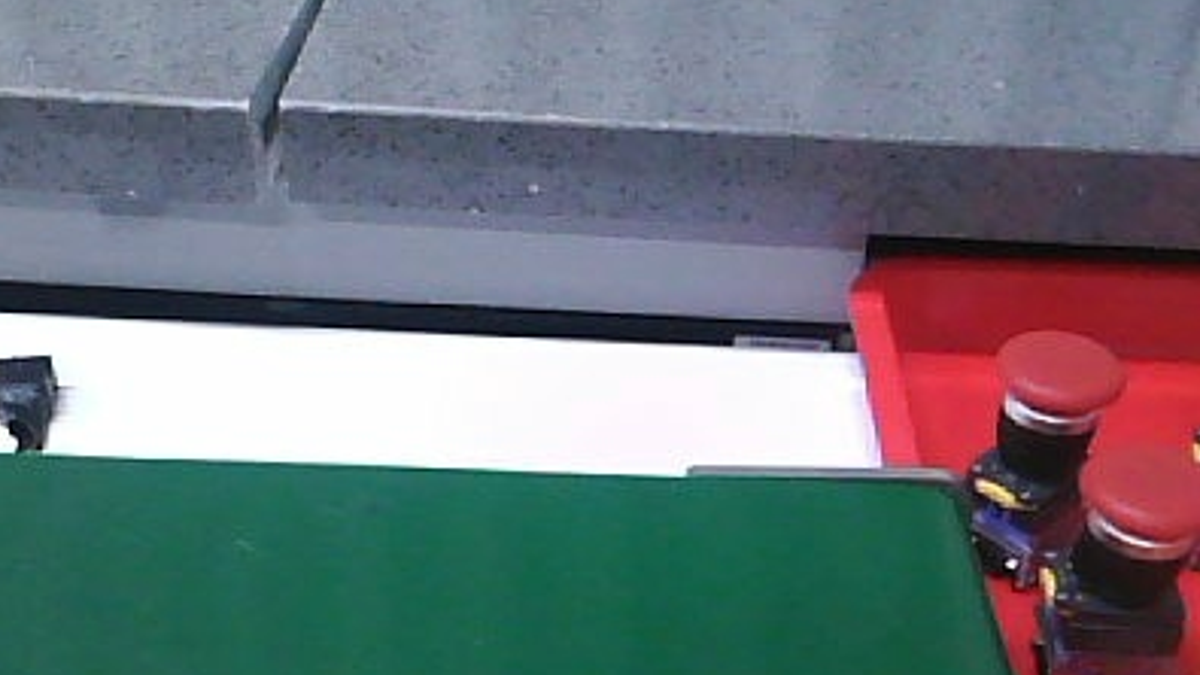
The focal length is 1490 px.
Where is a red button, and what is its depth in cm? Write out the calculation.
Location: (1061, 372)
Endpoints: (1001, 375), (1122, 375)
Apparent span = 1122 - 1001 = 121 px
Physical span ≈ 3.5 cm
Depth = focal length * physical span / apparent span = 1490 * 3.5 / 121 = 43.1 cm
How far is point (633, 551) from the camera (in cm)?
38.8
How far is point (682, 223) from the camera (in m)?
0.55
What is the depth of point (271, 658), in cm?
35.3
